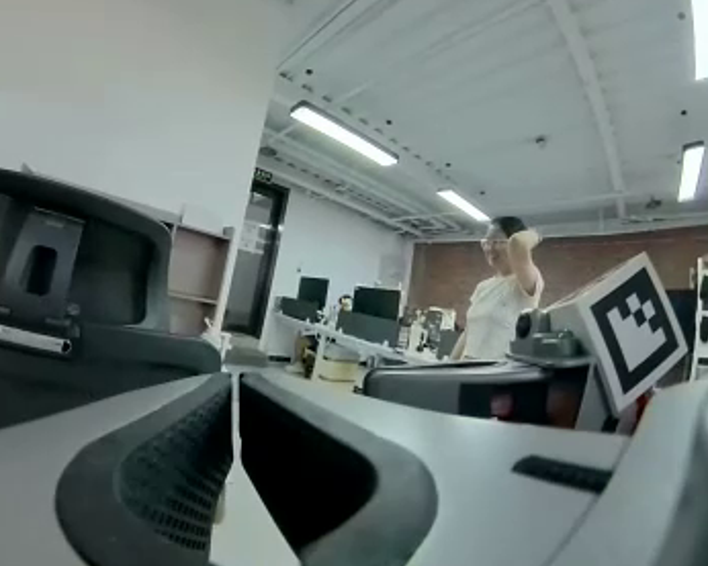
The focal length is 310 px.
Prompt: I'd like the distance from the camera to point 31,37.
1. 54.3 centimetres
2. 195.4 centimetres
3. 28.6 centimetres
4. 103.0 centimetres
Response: 1.

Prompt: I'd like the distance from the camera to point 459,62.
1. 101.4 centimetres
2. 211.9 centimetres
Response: 2.

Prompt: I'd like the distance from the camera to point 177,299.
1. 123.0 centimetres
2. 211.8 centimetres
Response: 1.

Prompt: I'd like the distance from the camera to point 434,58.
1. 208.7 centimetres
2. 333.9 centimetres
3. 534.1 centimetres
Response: 1.

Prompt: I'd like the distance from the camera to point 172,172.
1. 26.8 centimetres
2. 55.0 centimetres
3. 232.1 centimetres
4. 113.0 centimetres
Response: 4.

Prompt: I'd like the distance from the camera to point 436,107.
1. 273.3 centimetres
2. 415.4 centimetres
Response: 1.

